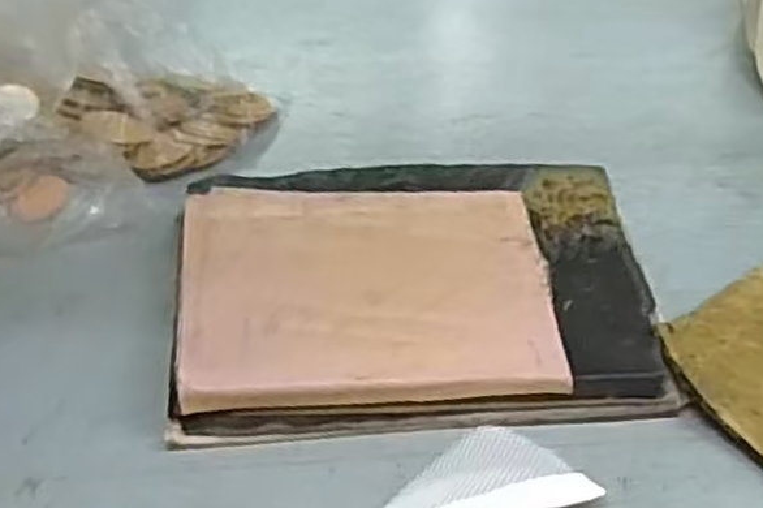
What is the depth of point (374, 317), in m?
0.58
